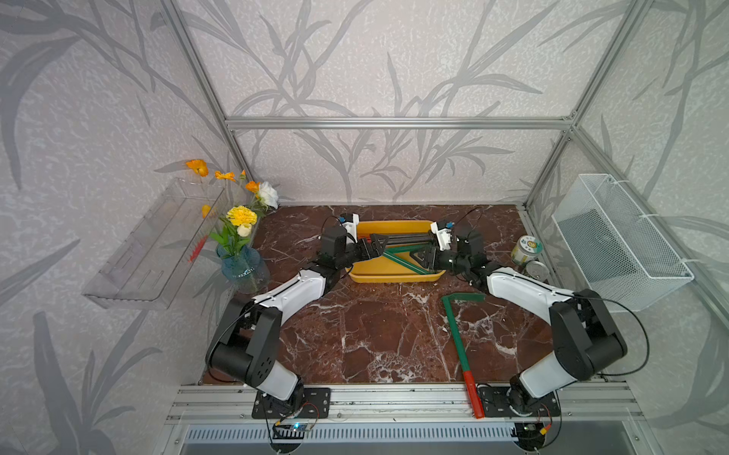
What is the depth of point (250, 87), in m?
0.888
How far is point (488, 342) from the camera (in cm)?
85.8
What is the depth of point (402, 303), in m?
0.943
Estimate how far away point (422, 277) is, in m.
0.962
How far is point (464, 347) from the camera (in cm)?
84.6
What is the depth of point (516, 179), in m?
1.188
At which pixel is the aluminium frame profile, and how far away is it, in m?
(709, 287), 0.563 m
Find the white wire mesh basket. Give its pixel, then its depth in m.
(636, 274), 0.608 m
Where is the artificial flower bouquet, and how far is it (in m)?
(242, 214), 0.772 m
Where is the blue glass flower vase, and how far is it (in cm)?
(244, 269), 88.1 cm
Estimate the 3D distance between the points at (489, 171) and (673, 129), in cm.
55.5
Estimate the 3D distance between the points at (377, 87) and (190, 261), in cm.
72.5
